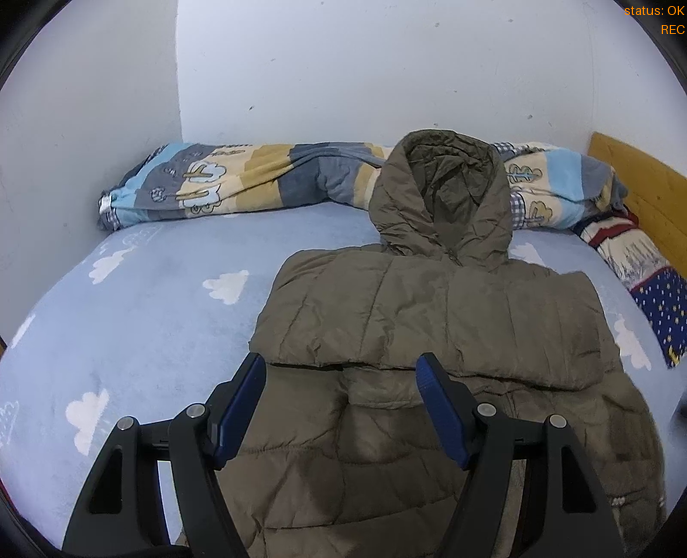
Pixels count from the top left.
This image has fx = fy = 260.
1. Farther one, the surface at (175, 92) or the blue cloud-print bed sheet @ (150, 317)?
the surface at (175, 92)
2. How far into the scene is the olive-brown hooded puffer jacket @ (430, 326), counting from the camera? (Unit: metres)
0.223 m
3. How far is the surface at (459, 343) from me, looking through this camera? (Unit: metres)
0.207 m
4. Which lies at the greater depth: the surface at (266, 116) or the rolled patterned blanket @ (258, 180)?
the surface at (266, 116)
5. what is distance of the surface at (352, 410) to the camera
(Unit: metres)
0.204 m
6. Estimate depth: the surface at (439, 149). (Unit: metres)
0.442 m
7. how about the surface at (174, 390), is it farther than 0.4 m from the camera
no
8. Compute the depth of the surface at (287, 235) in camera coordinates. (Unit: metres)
0.513 m
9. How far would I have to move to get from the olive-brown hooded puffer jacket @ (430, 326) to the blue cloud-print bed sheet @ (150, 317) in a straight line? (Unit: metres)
0.383 m
